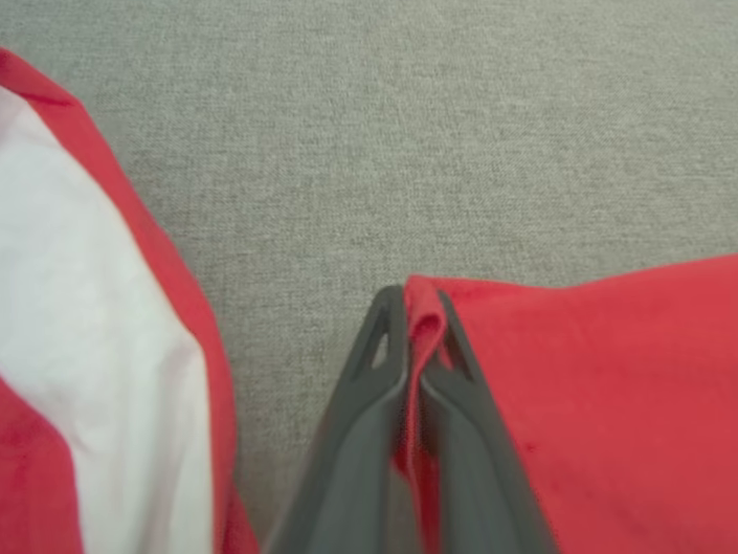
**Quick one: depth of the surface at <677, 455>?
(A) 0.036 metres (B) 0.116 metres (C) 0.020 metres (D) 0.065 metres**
B

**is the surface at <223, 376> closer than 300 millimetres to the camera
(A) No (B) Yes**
B

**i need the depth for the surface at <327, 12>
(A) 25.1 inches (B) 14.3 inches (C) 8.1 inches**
C

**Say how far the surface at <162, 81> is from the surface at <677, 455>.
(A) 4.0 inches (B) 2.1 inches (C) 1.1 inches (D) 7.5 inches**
D

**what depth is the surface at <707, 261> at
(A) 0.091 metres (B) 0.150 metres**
B

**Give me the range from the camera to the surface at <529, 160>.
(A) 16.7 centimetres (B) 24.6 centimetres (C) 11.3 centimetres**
A

